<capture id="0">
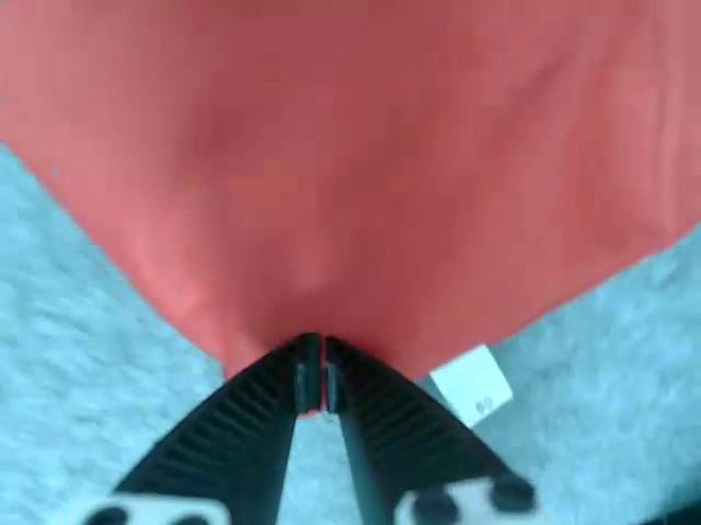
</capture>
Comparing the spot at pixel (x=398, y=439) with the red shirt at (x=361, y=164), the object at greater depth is the red shirt at (x=361, y=164).
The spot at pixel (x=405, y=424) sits 97 mm from the camera.
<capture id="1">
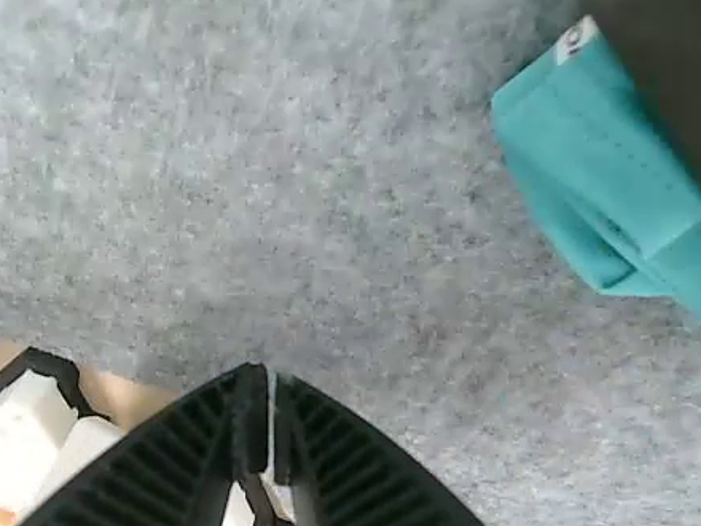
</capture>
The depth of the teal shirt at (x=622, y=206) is 123 mm.
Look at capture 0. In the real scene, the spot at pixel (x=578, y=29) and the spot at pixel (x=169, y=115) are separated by 110 mm, point to point.
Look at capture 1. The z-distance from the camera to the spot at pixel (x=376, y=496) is 98 mm.
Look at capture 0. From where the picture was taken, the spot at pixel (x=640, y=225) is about 145 mm away.
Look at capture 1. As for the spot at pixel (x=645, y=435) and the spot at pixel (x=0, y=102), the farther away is the spot at pixel (x=645, y=435).
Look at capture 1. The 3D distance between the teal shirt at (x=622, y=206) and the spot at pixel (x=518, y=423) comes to 109 mm.
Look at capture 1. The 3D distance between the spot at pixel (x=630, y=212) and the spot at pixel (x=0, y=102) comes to 146 mm.
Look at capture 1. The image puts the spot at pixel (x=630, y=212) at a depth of 123 mm.
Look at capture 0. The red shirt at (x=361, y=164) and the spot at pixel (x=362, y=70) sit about 24 mm from each other.
